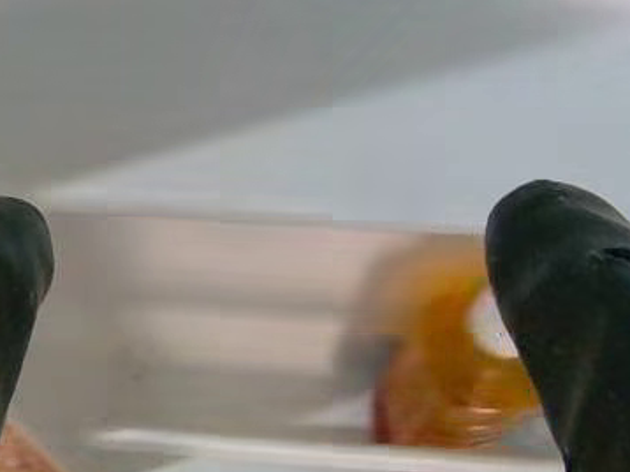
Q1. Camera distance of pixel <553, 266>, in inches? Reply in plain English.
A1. Maybe 3.4 inches.

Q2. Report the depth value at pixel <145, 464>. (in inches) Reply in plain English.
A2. Roughly 17.1 inches from the viewpoint.

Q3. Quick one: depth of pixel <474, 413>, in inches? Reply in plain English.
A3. The camera is 13.8 inches from pixel <474, 413>.

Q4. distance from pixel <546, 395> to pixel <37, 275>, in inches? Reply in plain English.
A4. Best guess: 2.6 inches.

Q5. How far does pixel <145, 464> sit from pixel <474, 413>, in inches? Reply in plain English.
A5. Straight line: 8.0 inches.

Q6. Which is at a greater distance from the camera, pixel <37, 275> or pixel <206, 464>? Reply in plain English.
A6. Pixel <206, 464>, it's more distant.

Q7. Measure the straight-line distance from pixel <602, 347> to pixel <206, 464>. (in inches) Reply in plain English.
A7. Roughly 15.2 inches in a straight line.

